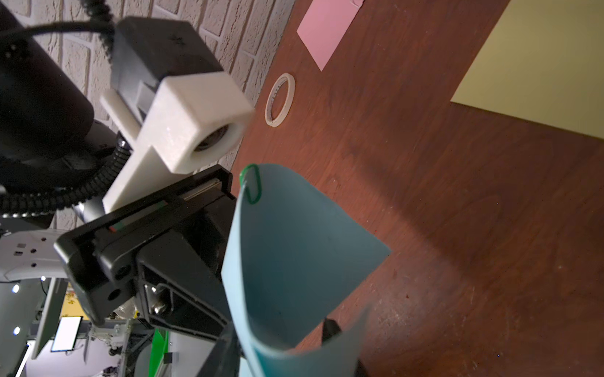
Prompt: Checking: how far is the point at 469,358 from my camera right now (cm)? Format: JSON
Response: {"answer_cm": 15.5}

Prompt: Measure the point at 356,375 to the point at 74,36, straight line. Use cm. Format: JSON
Response: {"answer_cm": 66.3}

Prompt: Okay, the point at 200,299 versus the point at 366,142: which one's closer to the camera? Format: JSON
Response: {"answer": "point at 200,299"}

Prompt: If you measured from the camera, would the point at 356,375 or the point at 498,300 be closer? Format: JSON
Response: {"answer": "point at 356,375"}

Prompt: What's the depth to the point at 74,36 (cm)? Format: JSON
Response: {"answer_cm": 44.0}

Prompt: is the point at 575,293 further away than 5 centimeters from cam
Format: JSON
Response: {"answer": true}

Prompt: Distance, the point at 366,142 to the point at 200,299 (cm)? Format: JSON
Response: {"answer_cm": 20.5}

